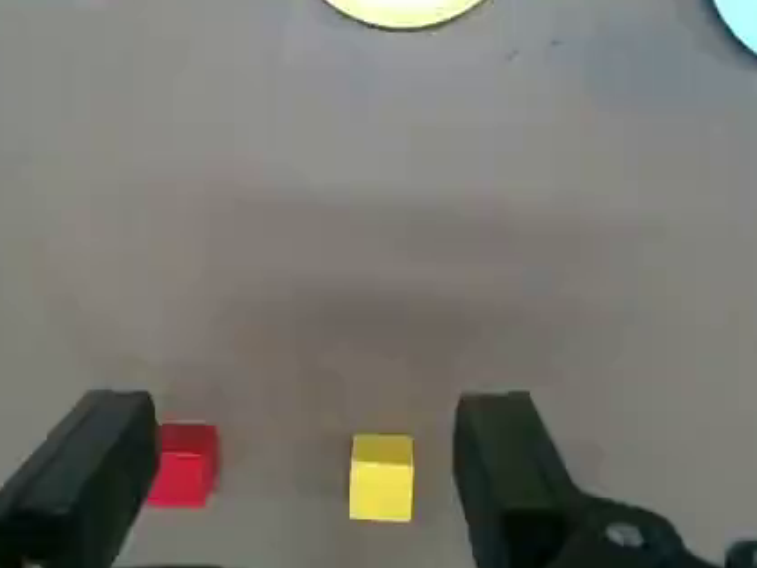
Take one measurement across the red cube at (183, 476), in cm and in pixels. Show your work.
Actual size ≈ 6.7 cm
Opposite edges: (183, 422), (183, 507)
Size in pixels = 507 - 422 = 85 px
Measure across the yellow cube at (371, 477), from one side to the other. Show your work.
Actual size ≈ 5.1 cm
Opposite edges: (348, 477), (413, 477)
Size in pixels = 413 - 348 = 65 px
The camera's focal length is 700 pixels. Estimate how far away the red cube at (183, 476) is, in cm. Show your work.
Distance = focal length · actual size / size in pixels = 700 · 6.7 / 85 = 55.2 cm
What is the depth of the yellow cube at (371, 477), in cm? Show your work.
Distance = focal length · actual size / size in pixels = 700 · 5.1 / 65 = 54.9 cm
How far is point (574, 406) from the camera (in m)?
0.58
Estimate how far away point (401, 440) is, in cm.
57.9
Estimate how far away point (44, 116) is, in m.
0.57
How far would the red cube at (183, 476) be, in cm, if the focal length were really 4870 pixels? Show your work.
Distance = focal length · actual size / size in pixels = 4870 · 6.7 / 85 = 383.9 cm
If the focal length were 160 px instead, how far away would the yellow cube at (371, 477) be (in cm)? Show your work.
Distance = focal length · actual size / size in pixels = 160 · 5.1 / 65 = 12.6 cm
